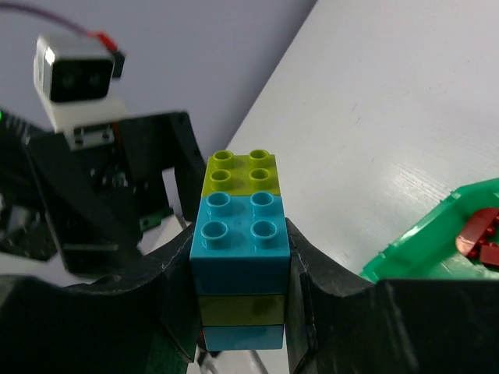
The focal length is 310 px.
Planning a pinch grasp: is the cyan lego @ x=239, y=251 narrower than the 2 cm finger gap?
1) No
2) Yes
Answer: 1
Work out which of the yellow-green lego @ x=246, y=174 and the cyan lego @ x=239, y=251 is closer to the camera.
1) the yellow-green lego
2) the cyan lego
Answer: 2
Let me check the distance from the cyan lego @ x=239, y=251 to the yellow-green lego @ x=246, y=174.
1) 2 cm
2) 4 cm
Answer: 2
